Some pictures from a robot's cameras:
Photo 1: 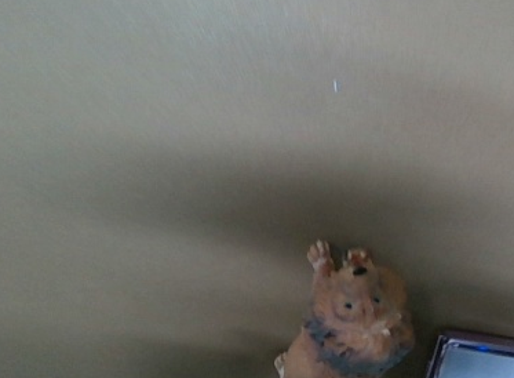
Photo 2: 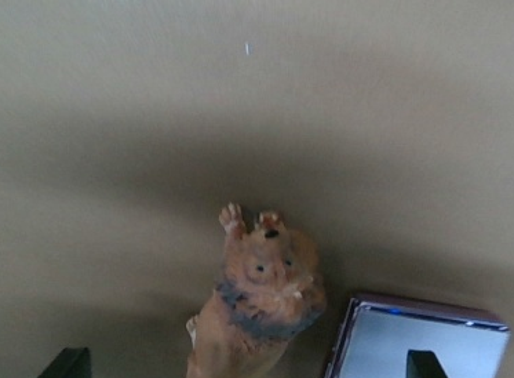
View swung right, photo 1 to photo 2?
Yes.
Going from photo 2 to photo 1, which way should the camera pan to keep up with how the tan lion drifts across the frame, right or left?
Right.
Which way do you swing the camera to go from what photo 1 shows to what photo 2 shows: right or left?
Right.
